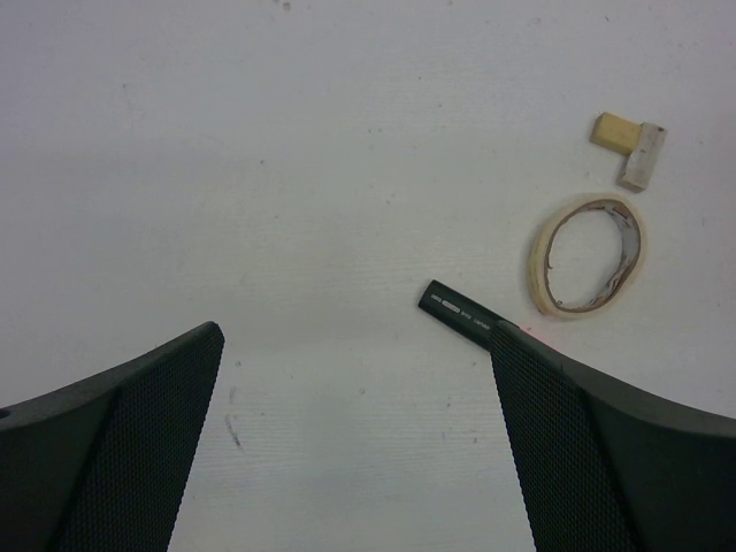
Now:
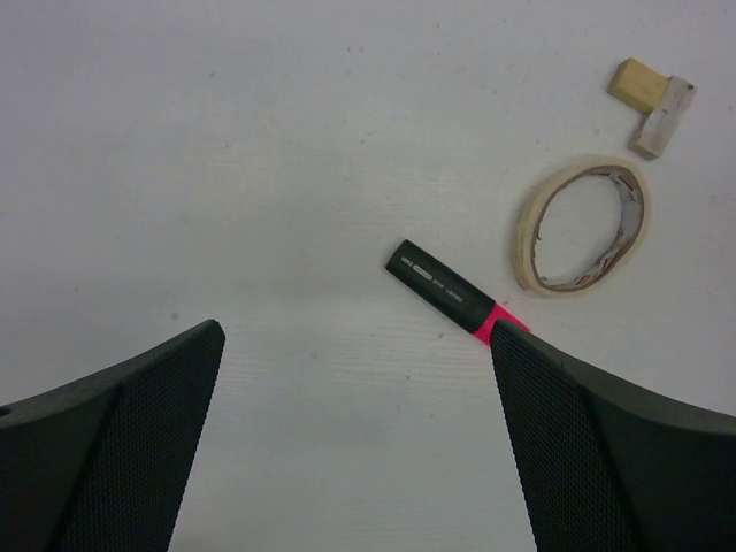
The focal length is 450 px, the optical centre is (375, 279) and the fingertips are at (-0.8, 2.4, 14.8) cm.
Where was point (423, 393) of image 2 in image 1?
[465, 419]
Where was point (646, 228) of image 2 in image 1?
[646, 250]
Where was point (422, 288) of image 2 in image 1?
[452, 320]
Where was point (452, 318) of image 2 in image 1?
[482, 345]
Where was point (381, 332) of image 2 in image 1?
[419, 365]
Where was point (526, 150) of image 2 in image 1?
[527, 195]
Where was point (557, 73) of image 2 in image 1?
[544, 131]
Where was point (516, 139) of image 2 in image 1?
[518, 187]
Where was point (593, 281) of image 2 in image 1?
[606, 300]
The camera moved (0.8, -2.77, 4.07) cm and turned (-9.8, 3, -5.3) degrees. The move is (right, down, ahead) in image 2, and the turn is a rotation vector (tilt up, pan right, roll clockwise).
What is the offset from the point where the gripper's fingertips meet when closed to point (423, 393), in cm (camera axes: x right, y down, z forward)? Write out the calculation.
Match in image 1: (465, 419)
Lens distortion: small
Without the rotation = (465, 419) rotated by (9.8, -3, 5.3) degrees = (429, 344)
Disparity in y = 344 - 393 = -49 px
Pixels from centre = 344 - 279 = 65 px
Depth = (focal length · move down - pixels from centre · move ahead) / disparity = (450 · (-2.77) - 65 · 4.07) / (-49) = (-1246.5 - 264.55) / (-49) = -1511.05 / (-49) = 30.8 cm
Right of the camera = (x - centre x) · depth / focal length = (423 - 375) · 30.8 / 450 = 3.3 cm
Down from the camera = (y - centre y) · depth / focal length = (393 - 279) · 30.8 / 450 = 7.8 cm
Offset = (right, down, depth) - fingertips = (3.3, 7.8, 30.8) - (-0.8, 2.4, 14.8) = (4.1, 5.4, 16.0) cm
Is that point where the fingertips would close? no
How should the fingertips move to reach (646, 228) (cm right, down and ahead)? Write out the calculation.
Match in image 1: (646, 250)
Lens distortion: small
Without the rotation = (646, 250) rotated by (9.8, -3, 5.3) degrees = (625, 197)
Disparity in y = 197 - 228 = -31 px
Pixels from centre = 197 - 279 = -82 px
Depth = (focal length · move down - pixels from centre · move ahead) / disparity = (450 · (-2.77) - (-82) · 4.07) / (-31) = (-1246.5 - (-333.74)) / (-31) = -912.76 / (-31) = 29.4 cm
Right of the camera ≈ 17.9 cm
Down from the camera ≈ -3.4 cm
Offset = (right, down, depth) - fingertips = (17.9, -3.4, 29.4) - (-0.8, 2.4, 14.8) = (18.7, -5.8, 14.6) cm
Is that point where the fingertips would close? no
